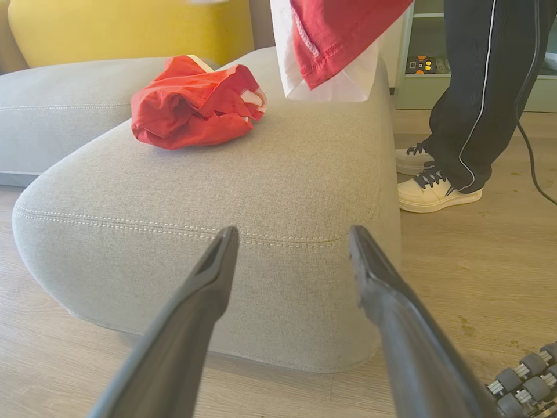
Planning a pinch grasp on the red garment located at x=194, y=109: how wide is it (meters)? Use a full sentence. The physical width of the red garment located at x=194, y=109 comes out to 0.180 m.
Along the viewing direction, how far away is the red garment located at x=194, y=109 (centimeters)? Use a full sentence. The red garment located at x=194, y=109 appears at a camera distance of 36.7 cm.
